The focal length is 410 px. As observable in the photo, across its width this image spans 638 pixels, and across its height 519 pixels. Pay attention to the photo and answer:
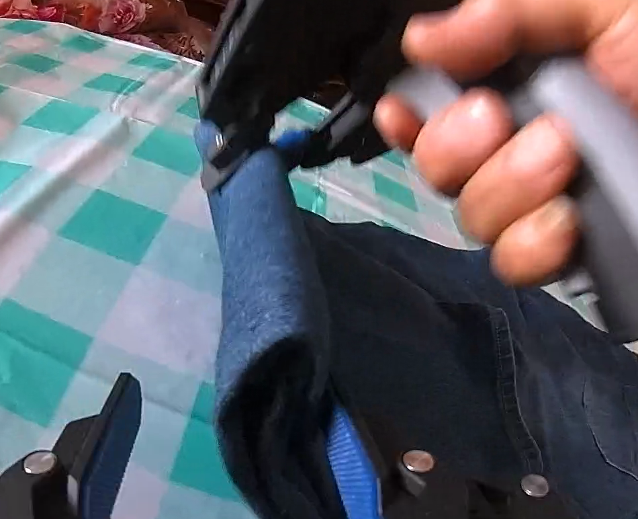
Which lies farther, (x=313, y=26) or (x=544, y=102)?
(x=313, y=26)

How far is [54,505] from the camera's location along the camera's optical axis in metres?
0.055

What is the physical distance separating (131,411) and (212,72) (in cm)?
12.0

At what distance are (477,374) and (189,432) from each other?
0.199 metres

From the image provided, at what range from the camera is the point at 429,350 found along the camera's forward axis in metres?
0.264

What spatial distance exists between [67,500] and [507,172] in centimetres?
12.5

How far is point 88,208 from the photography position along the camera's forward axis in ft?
0.796

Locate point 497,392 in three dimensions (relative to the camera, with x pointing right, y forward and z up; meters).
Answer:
(0.133, 0.270, -0.091)

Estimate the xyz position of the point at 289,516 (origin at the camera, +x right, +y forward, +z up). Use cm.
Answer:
(-0.7, 13.9, -9.9)

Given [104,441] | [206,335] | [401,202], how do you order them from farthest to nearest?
1. [401,202]
2. [206,335]
3. [104,441]

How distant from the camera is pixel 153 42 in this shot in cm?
90.6

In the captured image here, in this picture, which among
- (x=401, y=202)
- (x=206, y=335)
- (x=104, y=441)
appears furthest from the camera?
(x=401, y=202)

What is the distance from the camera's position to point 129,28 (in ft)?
2.821

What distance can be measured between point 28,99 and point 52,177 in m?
0.147

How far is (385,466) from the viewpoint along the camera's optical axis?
7.9 cm

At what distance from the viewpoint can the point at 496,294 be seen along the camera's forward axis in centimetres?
37.3

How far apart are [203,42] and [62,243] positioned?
1106 millimetres

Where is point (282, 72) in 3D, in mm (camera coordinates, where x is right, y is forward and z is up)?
(-11, 140, 68)

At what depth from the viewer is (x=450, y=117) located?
0.363 ft

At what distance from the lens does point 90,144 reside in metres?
0.292

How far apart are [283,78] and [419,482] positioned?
0.134 metres

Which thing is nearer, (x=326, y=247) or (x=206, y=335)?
(x=206, y=335)

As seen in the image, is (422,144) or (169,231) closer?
(422,144)
